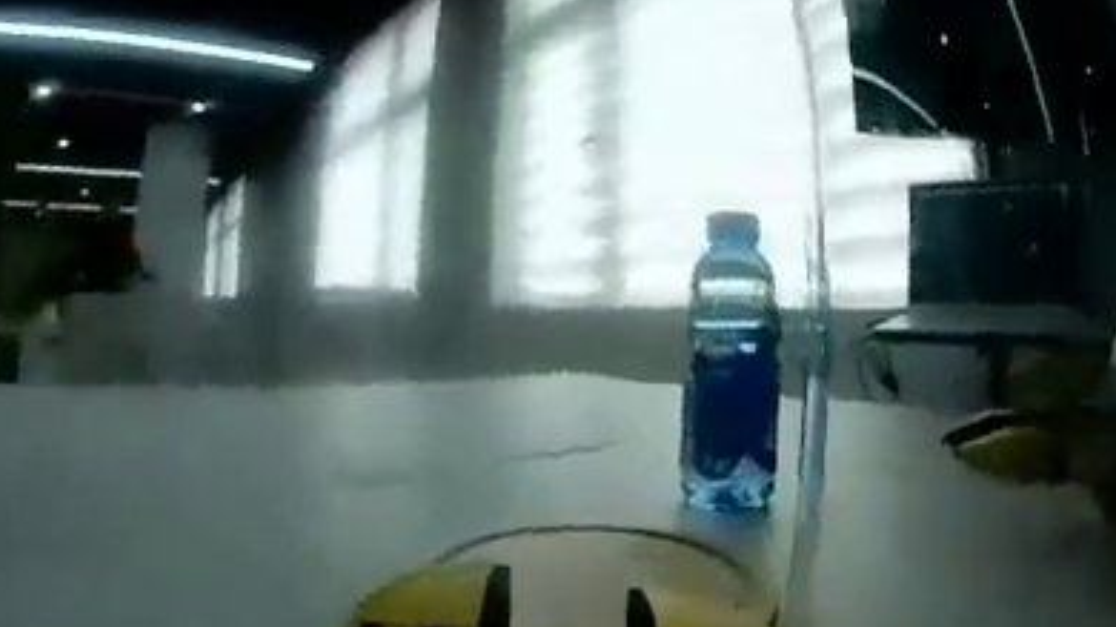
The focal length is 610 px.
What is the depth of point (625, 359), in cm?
191.6
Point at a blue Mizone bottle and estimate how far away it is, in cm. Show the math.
Location: (731, 370)
Edges: (686, 361), (781, 365)
Apparent size = √((781 − 686)² + (365 − 361)²) = 95 px
Actual size ≈ 6.7 cm
Distance from the camera = focal length × actual size / apparent size = 610 × 6.7 / 95 = 43.0 cm
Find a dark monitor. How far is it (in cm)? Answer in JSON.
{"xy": [980, 38], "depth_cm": 82.6}
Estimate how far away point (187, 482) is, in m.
0.396
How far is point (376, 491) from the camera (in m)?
0.444
